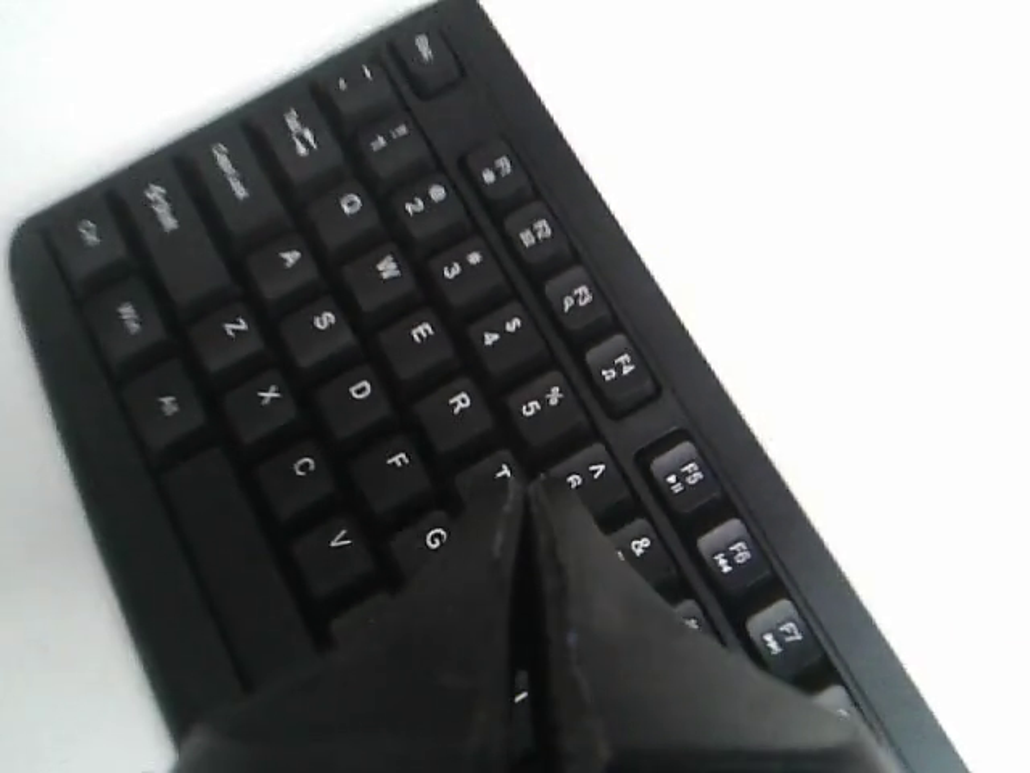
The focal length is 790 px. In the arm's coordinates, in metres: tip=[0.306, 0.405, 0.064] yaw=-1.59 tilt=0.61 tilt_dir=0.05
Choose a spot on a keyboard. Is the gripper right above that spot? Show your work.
Keyboard: at (366, 298)
Going straight down, the gripper lands at: (527, 571)
Error right in the picture ≈ -0.038 m
Error up in the picture ≈ 0.062 m
Picture right, in the arm's axes = (cos(yaw), sin(yaw)) = (cos(-1.59), sin(-1.59)) = (-0.019, -1.000)
Picture up, in the arm's axes = (-sin(yaw), cos(yaw)) = (1.000, -0.019)
Move = error right * picture right + error up * picture up = -0.038 * (-0.019, -1.000) + 0.062 * (1.000, -0.019) = (0.063, 0.037) m
Goal = tip + move = (0.306, 0.405) + (0.063, 0.037) = (0.369, 0.442) m
Distance to move = sqrt(0.063^2 + 0.037^2) = 0.073 m
Lined up (within 0.02 m)? 0.073 >= 0.02, so no
